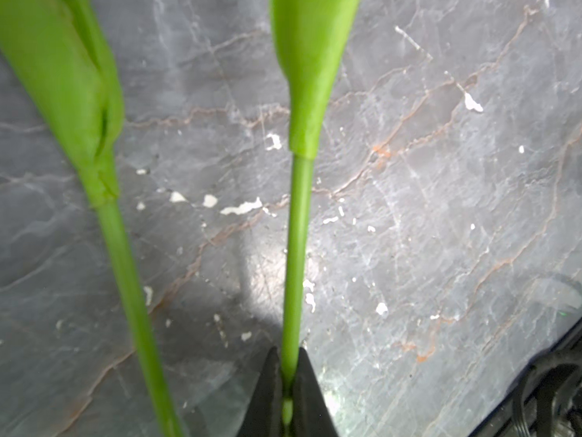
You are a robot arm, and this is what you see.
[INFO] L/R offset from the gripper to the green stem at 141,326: left: 3.9 centimeters
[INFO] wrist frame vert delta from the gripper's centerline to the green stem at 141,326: up: 2.9 centimeters
